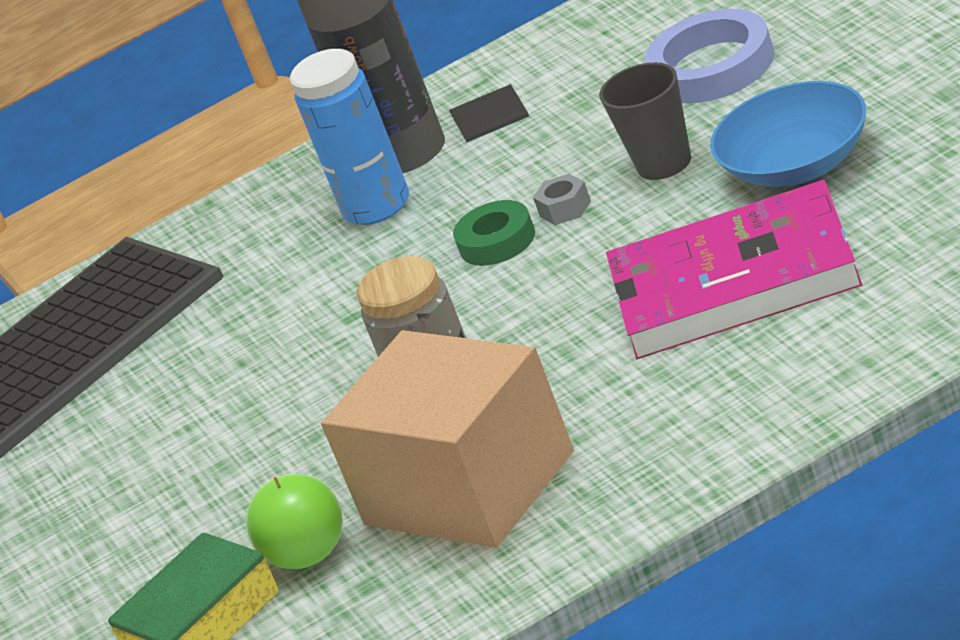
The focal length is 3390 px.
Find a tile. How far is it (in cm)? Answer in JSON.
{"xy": [489, 113], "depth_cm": 294.8}
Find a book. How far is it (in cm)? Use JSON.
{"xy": [732, 269], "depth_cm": 259.9}
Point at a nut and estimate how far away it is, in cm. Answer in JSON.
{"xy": [562, 199], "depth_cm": 276.5}
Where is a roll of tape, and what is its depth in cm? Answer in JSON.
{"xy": [709, 34], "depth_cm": 292.7}
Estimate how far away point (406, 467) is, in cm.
244.5
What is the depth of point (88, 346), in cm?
281.8
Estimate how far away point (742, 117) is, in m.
2.765
